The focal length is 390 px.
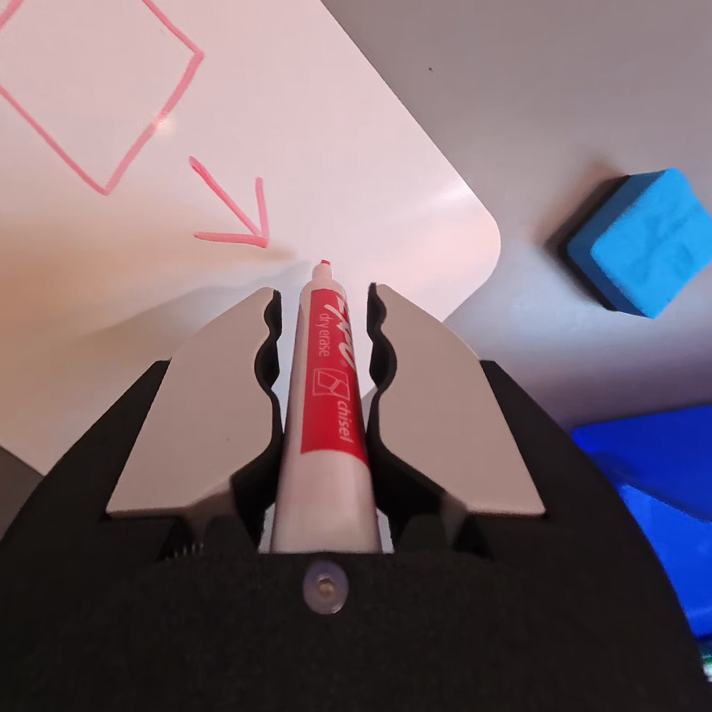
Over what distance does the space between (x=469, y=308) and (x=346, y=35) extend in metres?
0.13

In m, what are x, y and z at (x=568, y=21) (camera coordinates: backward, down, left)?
(-0.157, -0.143, -0.090)

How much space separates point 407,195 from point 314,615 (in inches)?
6.23

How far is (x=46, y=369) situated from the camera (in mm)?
160

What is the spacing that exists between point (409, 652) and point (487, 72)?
0.20 metres

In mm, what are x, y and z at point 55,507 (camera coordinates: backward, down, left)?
(-62, 24, 49)

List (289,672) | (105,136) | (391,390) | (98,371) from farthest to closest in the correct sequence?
(98,371) > (105,136) > (391,390) > (289,672)

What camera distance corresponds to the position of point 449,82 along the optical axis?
0.511ft

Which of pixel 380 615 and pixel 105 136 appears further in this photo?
pixel 105 136

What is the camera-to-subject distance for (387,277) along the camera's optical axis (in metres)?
0.18

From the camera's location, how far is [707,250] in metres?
0.18

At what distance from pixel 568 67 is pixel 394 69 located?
0.08 meters

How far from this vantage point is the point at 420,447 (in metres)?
0.08

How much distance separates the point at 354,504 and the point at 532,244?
0.17 metres

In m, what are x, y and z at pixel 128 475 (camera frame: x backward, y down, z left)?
(-0.067, 0.020, 0.040)

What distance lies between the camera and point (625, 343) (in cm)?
21.4

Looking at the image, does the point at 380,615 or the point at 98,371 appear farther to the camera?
the point at 98,371

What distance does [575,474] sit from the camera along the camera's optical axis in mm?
74

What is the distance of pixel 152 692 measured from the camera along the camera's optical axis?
0.04m

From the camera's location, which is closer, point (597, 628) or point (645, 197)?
point (597, 628)

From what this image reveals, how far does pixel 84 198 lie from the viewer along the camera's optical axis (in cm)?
14.1

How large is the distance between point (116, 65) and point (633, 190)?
220 millimetres

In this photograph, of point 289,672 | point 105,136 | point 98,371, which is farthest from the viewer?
point 98,371
